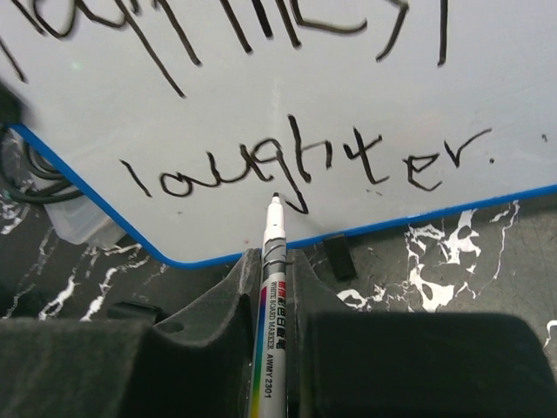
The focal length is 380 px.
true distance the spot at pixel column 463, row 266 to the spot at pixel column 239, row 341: 0.198 m
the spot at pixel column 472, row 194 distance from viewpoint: 0.200 m
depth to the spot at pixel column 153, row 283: 0.285 m
